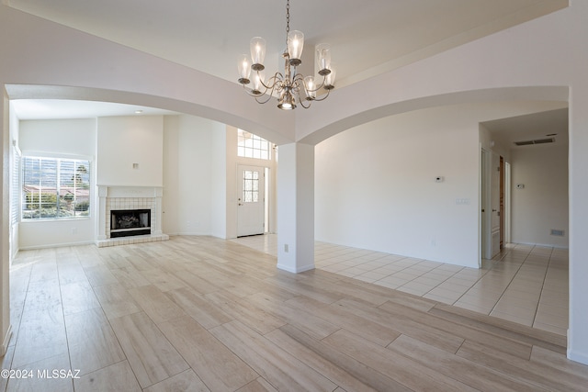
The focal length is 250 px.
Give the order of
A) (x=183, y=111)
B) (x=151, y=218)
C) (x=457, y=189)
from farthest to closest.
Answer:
(x=151, y=218) → (x=457, y=189) → (x=183, y=111)

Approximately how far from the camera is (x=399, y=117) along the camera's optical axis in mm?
5199

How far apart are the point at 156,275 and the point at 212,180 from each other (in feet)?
13.9

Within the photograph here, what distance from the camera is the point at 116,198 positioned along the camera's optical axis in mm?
6480

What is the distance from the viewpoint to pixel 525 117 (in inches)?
161

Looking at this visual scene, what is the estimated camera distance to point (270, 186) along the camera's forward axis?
8367 mm

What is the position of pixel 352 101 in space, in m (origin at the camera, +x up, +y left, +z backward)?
(1.25, -0.77, -3.30)

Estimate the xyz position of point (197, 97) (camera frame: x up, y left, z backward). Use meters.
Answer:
(1.18, 1.16, -2.99)

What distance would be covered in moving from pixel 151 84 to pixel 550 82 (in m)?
3.68

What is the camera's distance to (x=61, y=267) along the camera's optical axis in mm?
4281

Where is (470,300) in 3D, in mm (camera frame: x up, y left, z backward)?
(-1257, -2122, -2996)

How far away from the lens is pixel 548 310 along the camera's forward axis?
2732 mm

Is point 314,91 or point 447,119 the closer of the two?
point 314,91

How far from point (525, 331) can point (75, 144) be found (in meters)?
8.65

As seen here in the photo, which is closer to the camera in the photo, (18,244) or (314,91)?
(314,91)

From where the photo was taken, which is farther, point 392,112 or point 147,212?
point 147,212

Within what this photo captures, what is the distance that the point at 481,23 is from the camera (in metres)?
3.99

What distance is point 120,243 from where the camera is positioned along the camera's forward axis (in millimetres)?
6188

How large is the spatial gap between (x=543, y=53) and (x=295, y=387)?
3.22m

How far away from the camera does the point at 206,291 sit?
3.27m

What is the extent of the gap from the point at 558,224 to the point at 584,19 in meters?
6.19

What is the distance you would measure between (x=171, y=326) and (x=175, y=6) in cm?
383

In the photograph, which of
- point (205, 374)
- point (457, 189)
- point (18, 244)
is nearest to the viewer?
point (205, 374)
